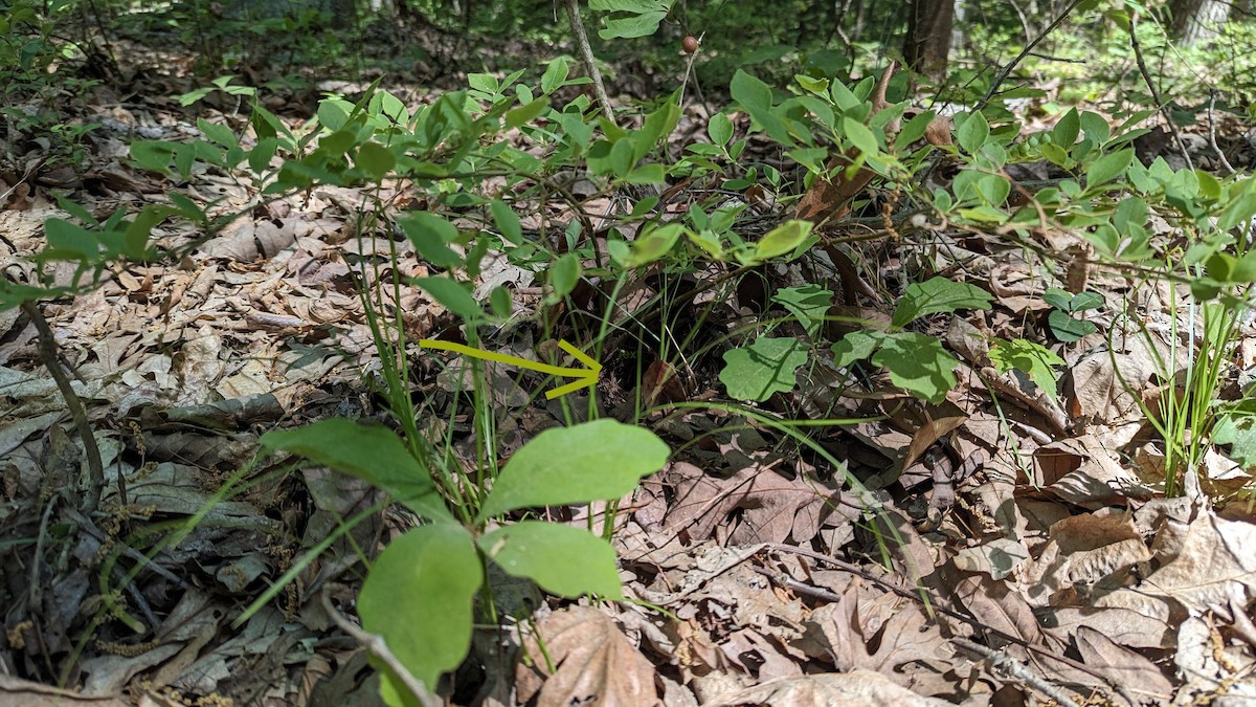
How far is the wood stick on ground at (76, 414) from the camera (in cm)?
45.0
